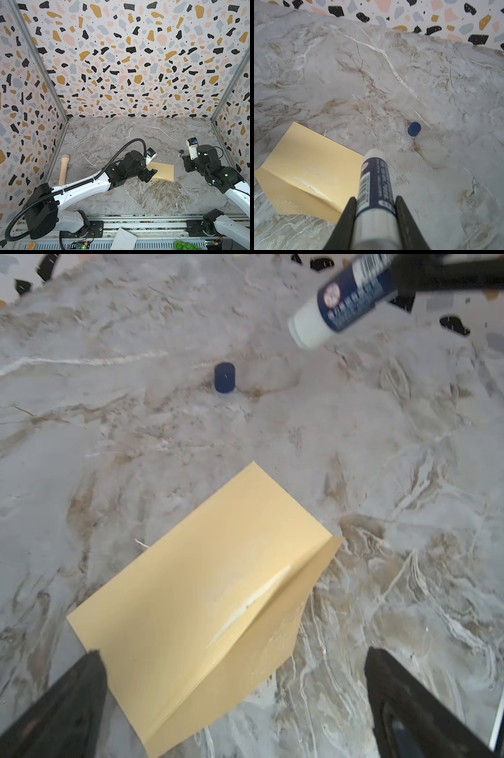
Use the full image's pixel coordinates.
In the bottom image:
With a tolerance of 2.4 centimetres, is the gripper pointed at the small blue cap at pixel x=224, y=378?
no
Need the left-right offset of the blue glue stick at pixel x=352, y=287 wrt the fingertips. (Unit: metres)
right 0.058 metres
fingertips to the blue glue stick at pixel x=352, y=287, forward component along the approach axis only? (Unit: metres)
0.116 metres
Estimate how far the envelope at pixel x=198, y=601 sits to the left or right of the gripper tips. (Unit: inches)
left 1.2 inches
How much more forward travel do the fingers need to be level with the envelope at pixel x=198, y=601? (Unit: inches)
5.6 inches
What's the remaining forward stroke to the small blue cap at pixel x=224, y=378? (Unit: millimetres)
326 millimetres
